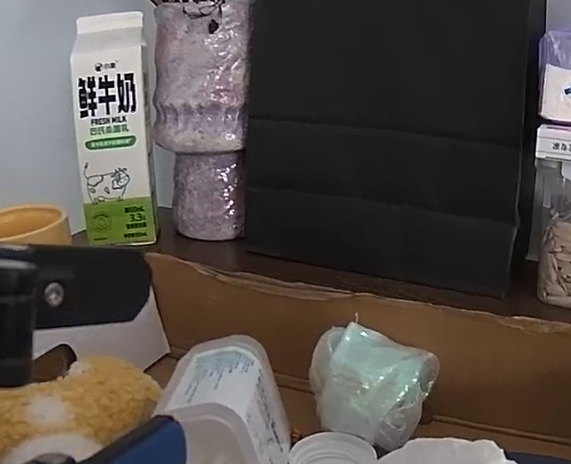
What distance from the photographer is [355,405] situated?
27.5cm

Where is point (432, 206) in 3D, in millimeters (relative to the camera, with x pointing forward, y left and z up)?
(497, -120, 22)

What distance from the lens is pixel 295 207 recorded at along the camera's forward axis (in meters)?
0.568

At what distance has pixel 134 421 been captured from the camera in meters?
0.269

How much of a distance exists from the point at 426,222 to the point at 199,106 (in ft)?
0.792

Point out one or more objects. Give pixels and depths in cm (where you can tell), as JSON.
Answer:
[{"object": "bottle", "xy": [229, 442], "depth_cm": 21.7}, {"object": "white cap", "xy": [333, 462]}]

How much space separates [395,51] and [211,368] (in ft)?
1.097

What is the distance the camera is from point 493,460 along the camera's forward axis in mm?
160

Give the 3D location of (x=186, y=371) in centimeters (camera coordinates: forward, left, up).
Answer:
(25.6, 4.3, -5.8)

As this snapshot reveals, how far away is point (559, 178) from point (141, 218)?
0.399m

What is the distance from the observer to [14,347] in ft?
0.359

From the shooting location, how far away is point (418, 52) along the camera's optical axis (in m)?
0.476

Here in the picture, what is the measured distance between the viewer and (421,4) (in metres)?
0.465

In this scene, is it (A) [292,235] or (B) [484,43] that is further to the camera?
(A) [292,235]

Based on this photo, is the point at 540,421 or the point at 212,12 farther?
the point at 212,12

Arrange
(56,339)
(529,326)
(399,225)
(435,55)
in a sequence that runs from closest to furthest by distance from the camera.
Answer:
(529,326) < (56,339) < (435,55) < (399,225)

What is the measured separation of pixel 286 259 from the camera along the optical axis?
1.911 ft

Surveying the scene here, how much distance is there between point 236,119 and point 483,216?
25.2cm
